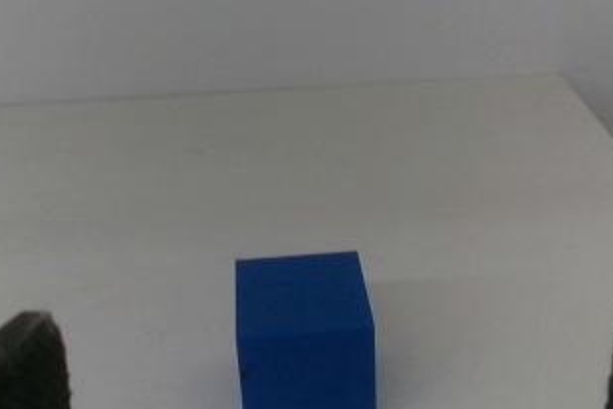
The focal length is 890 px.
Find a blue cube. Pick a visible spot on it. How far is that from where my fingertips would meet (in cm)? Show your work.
Where the fingertips would meet: at (335, 380), depth ≈ 11.9 cm
Blue cube: at (304, 314), depth ≈ 32.2 cm
Forward = object depth − fingertip depth = 32.2 − 11.9 = 20.3 cm
Right of the fingertips ≈ 0.1 cm
Down from the fingertips ≈ 3.2 cm
Total distance = √(forward² + right² + down²) = √(20.3² + 0.1² + 3.2²) = 20.6 cm
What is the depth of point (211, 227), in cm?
48.5
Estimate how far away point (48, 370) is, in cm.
10.9
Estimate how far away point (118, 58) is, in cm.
65.3
